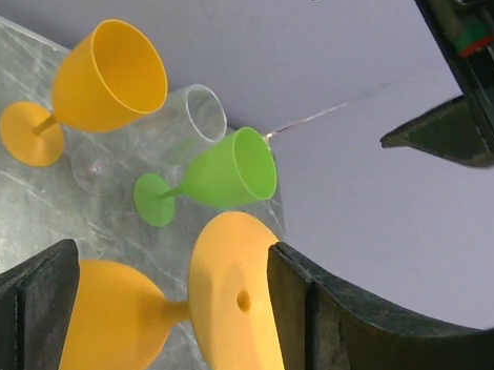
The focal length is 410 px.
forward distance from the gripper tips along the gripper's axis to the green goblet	0.208 m
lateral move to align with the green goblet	right 0.049 m
